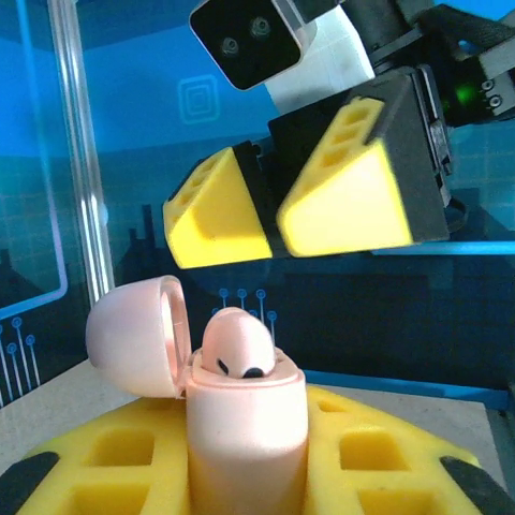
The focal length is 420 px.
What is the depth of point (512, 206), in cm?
56.6
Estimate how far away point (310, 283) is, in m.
0.703
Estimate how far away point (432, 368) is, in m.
0.647
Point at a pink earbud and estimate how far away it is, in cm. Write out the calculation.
Location: (239, 341)
Edge pixels: (204, 335), (276, 354)
Size in the image = √((276 - 204)² + (354 - 335)²) = 74 px
Physical size ≈ 1.3 cm
Distance = focal length · physical size / size in the image = 420 · 1.3 / 74 = 7.4 cm
